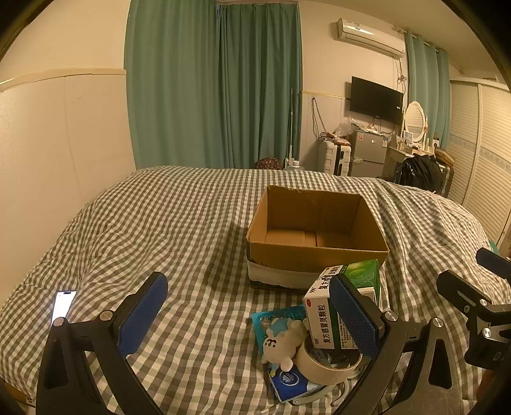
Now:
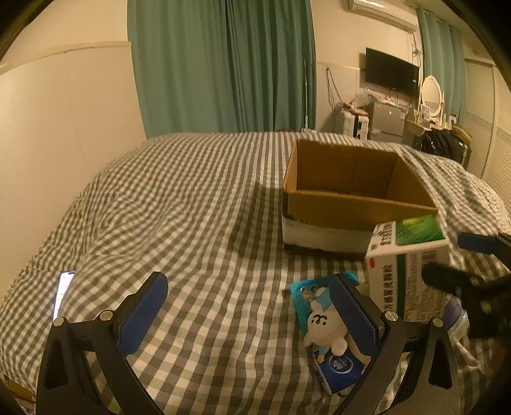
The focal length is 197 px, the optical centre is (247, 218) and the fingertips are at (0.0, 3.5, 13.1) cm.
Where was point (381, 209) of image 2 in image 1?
[332, 255]
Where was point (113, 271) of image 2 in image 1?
[110, 298]
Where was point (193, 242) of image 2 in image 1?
[174, 275]
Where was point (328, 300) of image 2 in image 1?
[279, 327]
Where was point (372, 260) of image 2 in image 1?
[309, 301]
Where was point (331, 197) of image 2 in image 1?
[286, 245]
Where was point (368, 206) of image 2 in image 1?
[320, 252]
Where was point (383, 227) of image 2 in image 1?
[329, 271]
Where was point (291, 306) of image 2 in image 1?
[252, 332]
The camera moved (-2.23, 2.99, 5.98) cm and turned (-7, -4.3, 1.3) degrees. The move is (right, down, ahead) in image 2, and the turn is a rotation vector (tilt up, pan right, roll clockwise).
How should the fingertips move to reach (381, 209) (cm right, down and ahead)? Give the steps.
Match in image 1: (332, 255)
Lens distortion: too large to triangulate
Depth by eye ≈ 21.8 cm
Right of the camera ≈ 17.7 cm
Down from the camera ≈ -1.2 cm
From the fingertips = (right, down, depth) - fingertips = (17.7, -1.2, 21.8) - (0.0, 3.5, 13.1) = (17.7, -4.7, 8.7) cm
Would the fingertips close on that exact spot? no
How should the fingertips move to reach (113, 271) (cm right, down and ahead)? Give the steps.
Match in image 1: (110, 298)
Lens distortion: too large to triangulate
Depth by eye ≈ 23.0 cm
Right of the camera ≈ -19.5 cm
Down from the camera ≈ 7.7 cm
From the fingertips = (right, down, depth) - fingertips = (-19.5, 7.7, 23.0) - (0.0, 3.5, 13.1) = (-19.5, 4.2, 9.9) cm
Would the fingertips close on that exact spot? no
